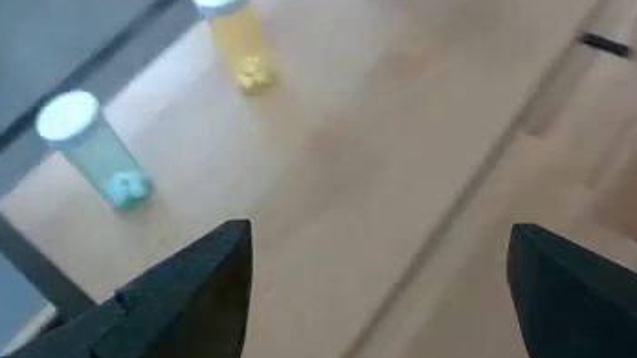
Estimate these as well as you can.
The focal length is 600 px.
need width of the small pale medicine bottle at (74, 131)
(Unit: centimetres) roughly 2.3 centimetres
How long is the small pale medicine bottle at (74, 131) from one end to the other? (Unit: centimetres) It's 6.4 centimetres long.
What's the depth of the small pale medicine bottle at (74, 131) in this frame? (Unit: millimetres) Close to 239 millimetres.
